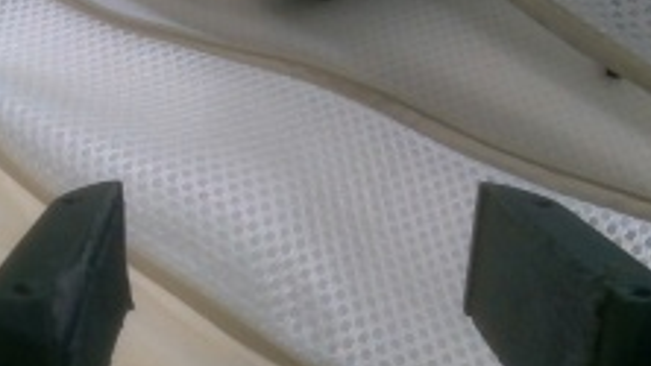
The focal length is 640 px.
The surface at (x=455, y=291) sits 164 mm from the camera.
From the camera's viewpoint, the closer of the surface at (x=83, y=294) and the surface at (x=511, y=33) is the surface at (x=83, y=294).
Looking through the camera, the surface at (x=338, y=101) is about 202 mm away.
Along the camera's viewing axis, the surface at (x=280, y=262) is 166 mm out.
The distance between the lens and the surface at (x=77, y=124) is 185 mm.
Measured from the camera, the surface at (x=174, y=124) is 190 mm away.
The actual distance between the surface at (x=83, y=294) and the surface at (x=77, y=124) is close to 127 mm.
